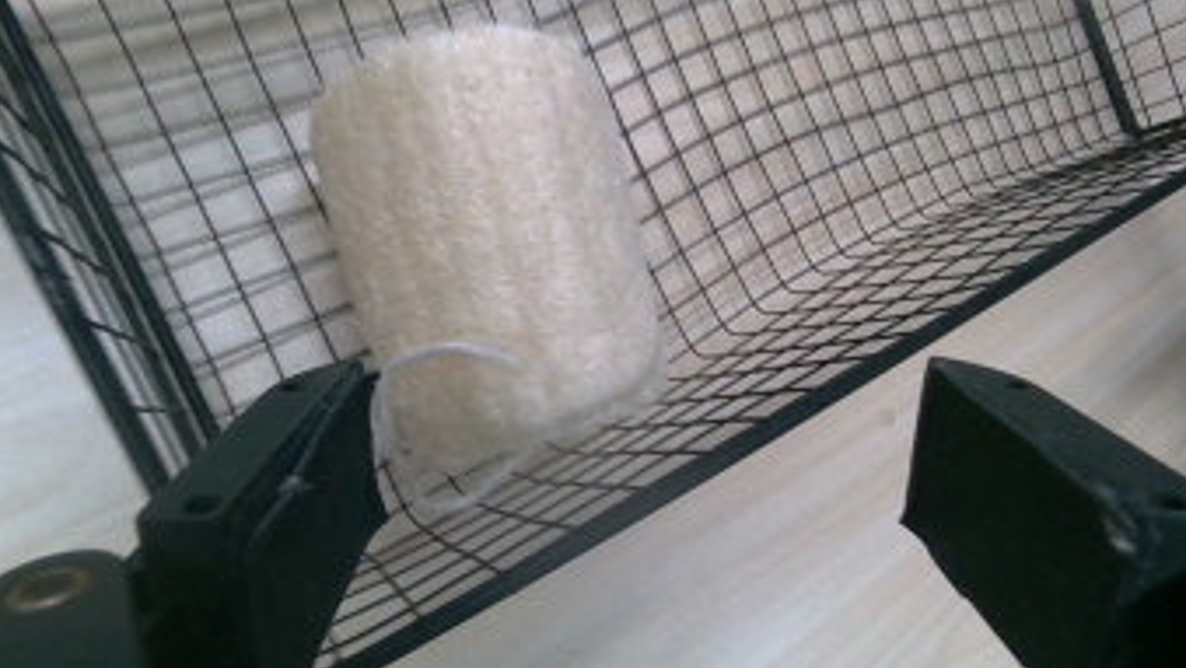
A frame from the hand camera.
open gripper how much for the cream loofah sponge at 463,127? 58 mm
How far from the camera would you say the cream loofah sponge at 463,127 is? 137 mm
